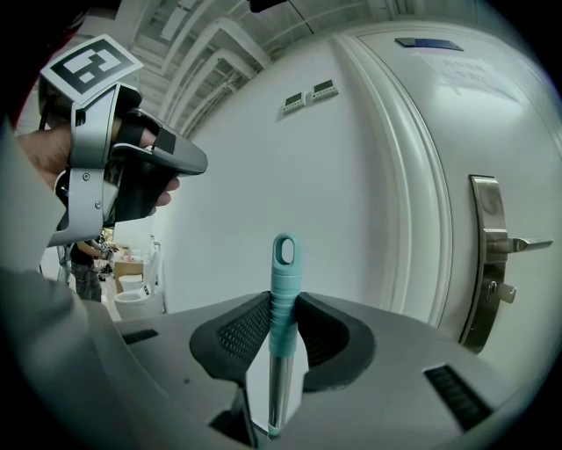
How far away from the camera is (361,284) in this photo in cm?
20.2

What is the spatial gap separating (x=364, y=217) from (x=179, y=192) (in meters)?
1.562

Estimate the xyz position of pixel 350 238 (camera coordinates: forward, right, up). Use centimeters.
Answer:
(22.8, 12.7, -2.5)

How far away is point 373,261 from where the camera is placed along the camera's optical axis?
0.198m

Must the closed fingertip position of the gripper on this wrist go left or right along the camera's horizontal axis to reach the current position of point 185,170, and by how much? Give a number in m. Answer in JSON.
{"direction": "left", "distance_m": 0.097}

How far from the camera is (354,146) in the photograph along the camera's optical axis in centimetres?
24.4

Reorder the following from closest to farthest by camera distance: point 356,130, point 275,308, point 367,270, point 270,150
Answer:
1. point 275,308
2. point 367,270
3. point 356,130
4. point 270,150

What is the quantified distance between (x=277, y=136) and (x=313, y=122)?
128mm

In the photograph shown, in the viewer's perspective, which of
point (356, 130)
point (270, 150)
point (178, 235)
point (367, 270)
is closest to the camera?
point (367, 270)

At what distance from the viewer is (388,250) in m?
0.186

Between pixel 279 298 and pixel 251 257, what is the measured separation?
0.290m

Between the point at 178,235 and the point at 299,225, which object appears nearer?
the point at 299,225

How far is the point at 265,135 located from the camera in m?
0.430

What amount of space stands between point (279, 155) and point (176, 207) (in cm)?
128.2

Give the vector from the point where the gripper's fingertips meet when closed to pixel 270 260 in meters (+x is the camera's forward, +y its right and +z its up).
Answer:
(0.219, -0.024, -0.036)

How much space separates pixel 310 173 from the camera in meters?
0.299

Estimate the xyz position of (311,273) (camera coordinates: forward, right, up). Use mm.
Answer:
(260, 60, -100)

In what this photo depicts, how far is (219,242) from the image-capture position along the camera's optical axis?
1.612 feet

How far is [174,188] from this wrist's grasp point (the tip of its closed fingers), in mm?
157

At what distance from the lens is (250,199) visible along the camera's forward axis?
0.411 meters

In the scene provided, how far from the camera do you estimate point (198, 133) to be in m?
1.254

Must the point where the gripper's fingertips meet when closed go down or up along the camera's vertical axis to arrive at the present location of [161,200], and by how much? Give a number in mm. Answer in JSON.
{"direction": "up", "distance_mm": 81}

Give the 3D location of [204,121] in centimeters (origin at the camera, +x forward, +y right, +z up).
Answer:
(127.3, -98.9, 131.4)

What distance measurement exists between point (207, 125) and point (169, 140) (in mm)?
1553

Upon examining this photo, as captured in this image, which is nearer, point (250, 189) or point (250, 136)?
point (250, 189)

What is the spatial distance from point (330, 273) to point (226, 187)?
0.498 metres

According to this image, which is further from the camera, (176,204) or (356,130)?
(176,204)
